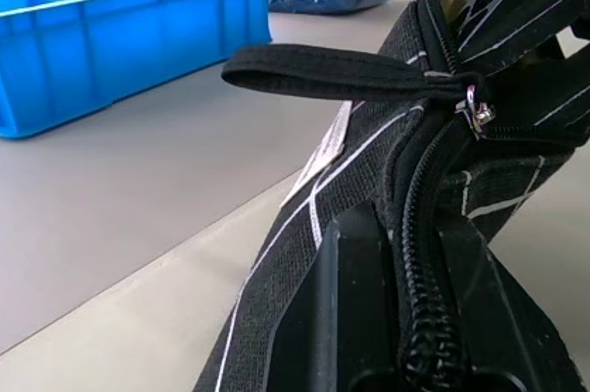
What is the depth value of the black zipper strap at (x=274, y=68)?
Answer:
4.3 inches.
